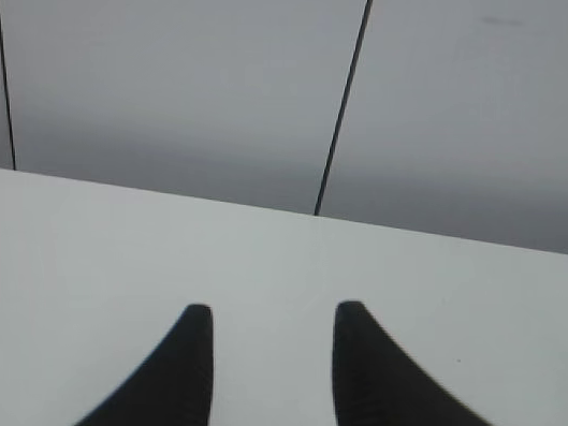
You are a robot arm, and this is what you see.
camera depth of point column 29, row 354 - 38.1 cm
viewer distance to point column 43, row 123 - 59.0 cm
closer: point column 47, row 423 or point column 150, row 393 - Point column 150, row 393
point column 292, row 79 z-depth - 55.4 cm
